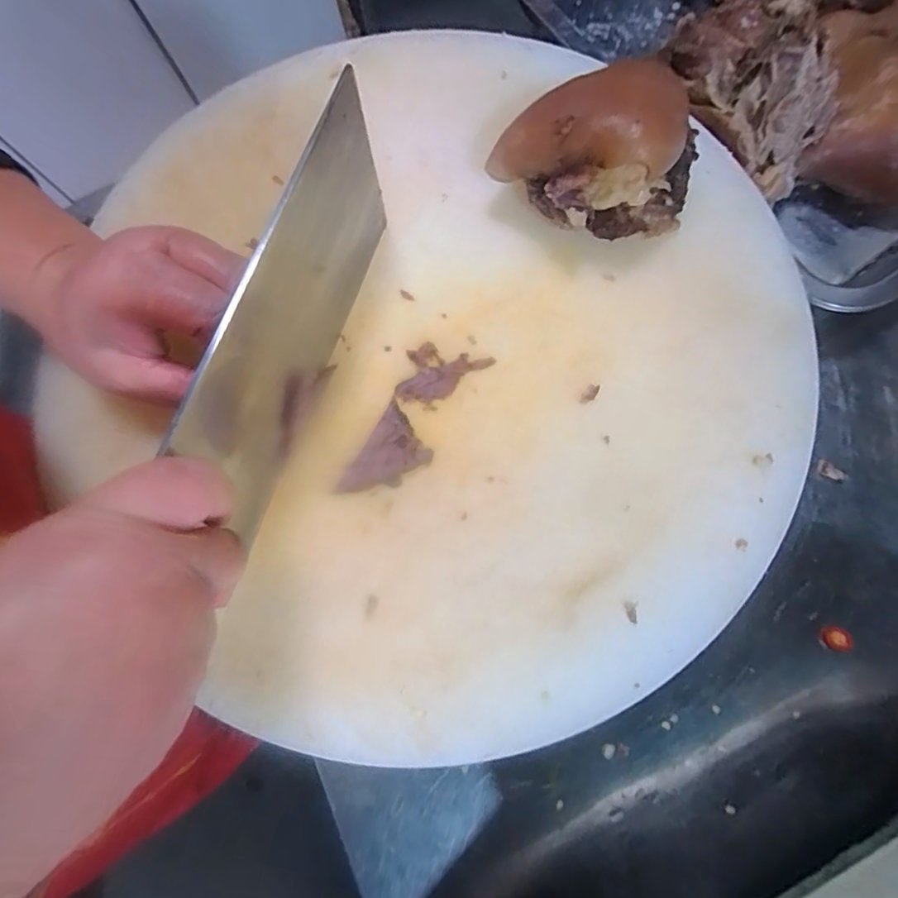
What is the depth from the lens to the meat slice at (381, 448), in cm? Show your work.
Edges: (398, 403), (337, 493)
Actual size across the view ≈ 5.0 cm
Apparent size = √((398 − 337)² + (493 − 403)²) = 109 px
Focal length ≈ 500 px
Depth = focal length × actual size ÷ apparent size = 500 × 5.0 ÷ 109 = 22.9 cm
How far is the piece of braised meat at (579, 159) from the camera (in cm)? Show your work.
Edges: (488, 156), (697, 156)
Actual size across the view ≈ 9.6 cm
Apparent size = 697 − 488 = 209 px
Depth = focal length × actual size ÷ apparent size = 500 × 9.6 ÷ 209 = 23.0 cm
